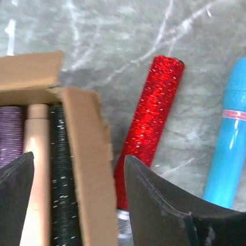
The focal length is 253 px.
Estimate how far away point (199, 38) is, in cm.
31.5
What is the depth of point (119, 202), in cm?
29.2
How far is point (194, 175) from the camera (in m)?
0.317
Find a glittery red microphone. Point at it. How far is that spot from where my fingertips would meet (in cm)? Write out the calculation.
Where the fingertips would meet: at (77, 159), depth ≈ 14.9 cm
Glittery red microphone: at (150, 117), depth ≈ 28.6 cm
Ahead = object depth - fingertip depth = 28.6 - 14.9 = 13.7 cm
Right of the fingertips ≈ 7.7 cm
Down from the fingertips ≈ -3.0 cm
Distance = √(ahead² + right² + down²) = √(13.7² + 7.7² + (-3.0)²) = 16.0 cm
